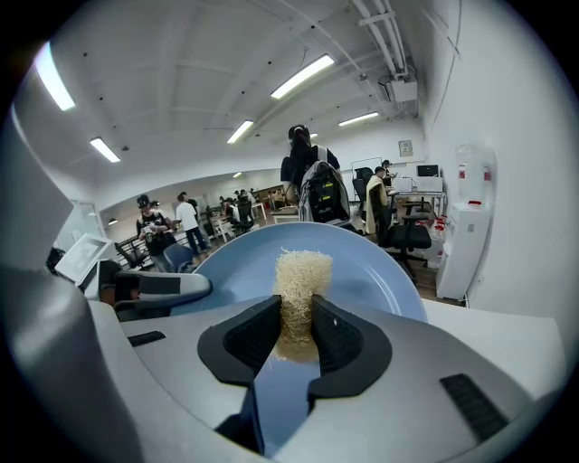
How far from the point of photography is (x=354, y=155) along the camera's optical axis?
4.73 metres

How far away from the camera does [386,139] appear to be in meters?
3.78

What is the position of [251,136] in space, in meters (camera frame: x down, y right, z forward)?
(-3.537, -1.691, 4.358)

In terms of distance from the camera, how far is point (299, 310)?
101mm

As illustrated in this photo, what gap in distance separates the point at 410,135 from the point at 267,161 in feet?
18.35

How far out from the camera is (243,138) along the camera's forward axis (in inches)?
173.85

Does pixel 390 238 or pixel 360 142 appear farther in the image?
pixel 360 142

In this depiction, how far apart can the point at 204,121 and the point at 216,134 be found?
0.88 meters

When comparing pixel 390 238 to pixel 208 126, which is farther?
pixel 208 126

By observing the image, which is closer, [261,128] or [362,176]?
[362,176]

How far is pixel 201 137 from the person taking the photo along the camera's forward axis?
3379mm

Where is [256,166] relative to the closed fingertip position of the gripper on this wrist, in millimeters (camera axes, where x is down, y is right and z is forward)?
(-2701, -1642, 5110)

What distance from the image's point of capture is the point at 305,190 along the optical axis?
0.86 m

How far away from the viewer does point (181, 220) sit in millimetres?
3011

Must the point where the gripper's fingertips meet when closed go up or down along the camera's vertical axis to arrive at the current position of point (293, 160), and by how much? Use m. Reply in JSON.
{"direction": "up", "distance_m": 0.555}

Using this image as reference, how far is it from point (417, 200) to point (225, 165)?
6.91 m

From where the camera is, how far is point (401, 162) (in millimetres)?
3791

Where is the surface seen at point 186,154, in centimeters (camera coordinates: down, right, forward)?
(-240.8, -343.4, 326.8)

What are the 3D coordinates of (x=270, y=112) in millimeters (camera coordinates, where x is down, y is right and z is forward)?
(-3410, -761, 3172)

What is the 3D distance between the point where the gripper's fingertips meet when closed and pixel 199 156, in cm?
530.0

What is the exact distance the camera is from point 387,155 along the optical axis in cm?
398.1

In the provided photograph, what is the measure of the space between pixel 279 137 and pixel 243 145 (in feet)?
5.12

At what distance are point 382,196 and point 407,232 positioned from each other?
0.44 meters

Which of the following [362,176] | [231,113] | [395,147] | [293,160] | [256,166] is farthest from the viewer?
[256,166]

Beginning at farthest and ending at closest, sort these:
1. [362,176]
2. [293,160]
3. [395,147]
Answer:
[395,147] > [362,176] > [293,160]

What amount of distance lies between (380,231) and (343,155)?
16.062 feet

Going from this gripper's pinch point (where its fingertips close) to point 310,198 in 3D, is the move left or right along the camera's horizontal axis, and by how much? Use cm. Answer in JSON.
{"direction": "right", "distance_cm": 10.1}
